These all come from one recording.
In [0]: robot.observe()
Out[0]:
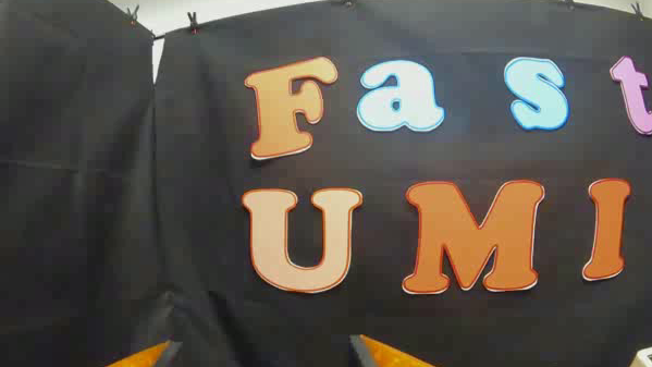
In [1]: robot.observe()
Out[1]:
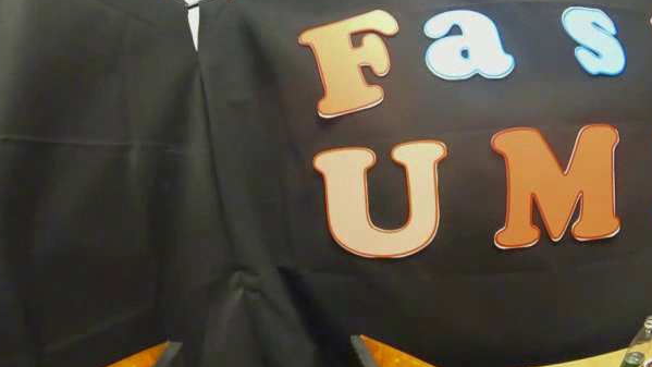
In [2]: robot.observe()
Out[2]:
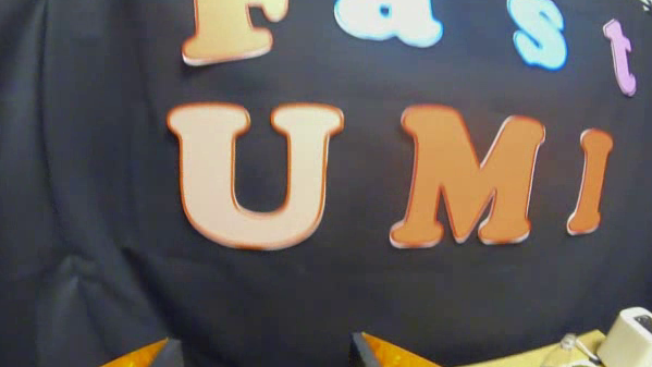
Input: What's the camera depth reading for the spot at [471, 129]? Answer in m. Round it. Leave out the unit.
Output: 0.53
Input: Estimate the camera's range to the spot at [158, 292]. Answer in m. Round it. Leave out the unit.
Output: 0.49
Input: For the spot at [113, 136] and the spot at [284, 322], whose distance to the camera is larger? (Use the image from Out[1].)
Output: spot at [284, 322]
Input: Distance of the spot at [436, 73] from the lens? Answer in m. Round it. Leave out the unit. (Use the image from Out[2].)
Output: 0.50
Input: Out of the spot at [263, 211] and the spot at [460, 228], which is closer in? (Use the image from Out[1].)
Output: spot at [460, 228]
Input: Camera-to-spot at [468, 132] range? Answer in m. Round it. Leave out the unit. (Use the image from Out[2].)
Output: 0.53
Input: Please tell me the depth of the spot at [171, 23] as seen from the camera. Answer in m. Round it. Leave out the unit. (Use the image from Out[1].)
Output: 0.97
